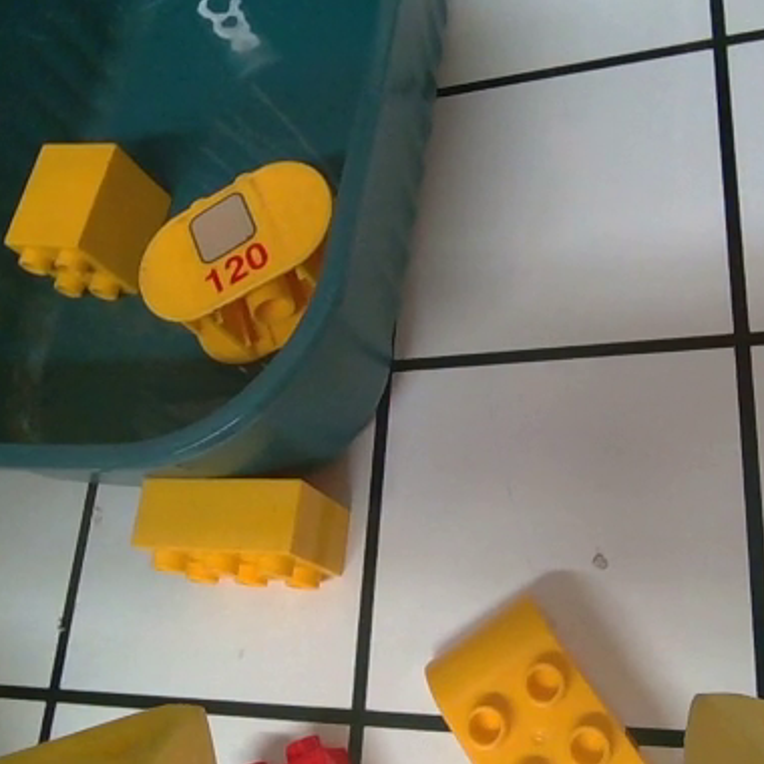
- Poking the studded yellow block at 252,531 so it moves away from the image's vertical centre line: left or right side?
- right
- Turning the camera which way, left or right, would succeed in moving the studded yellow block at 252,531 toward the centre of the frame?
- left
